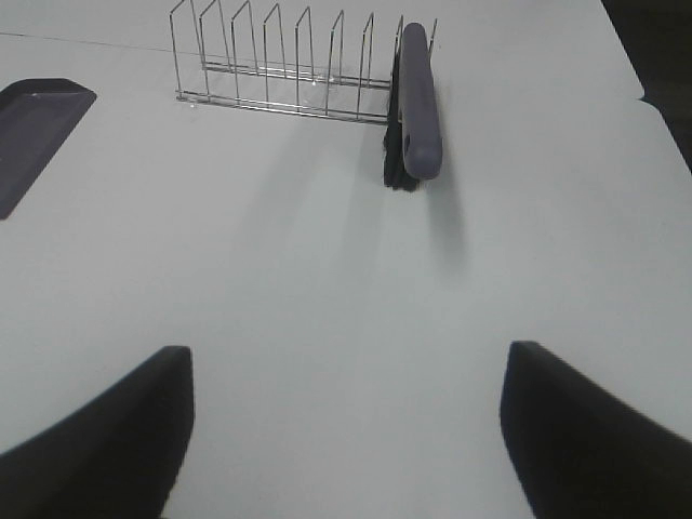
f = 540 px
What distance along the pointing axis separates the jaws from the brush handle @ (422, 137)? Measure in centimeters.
30.7 centimeters

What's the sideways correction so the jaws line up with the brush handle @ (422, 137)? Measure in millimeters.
right by 64 millimeters

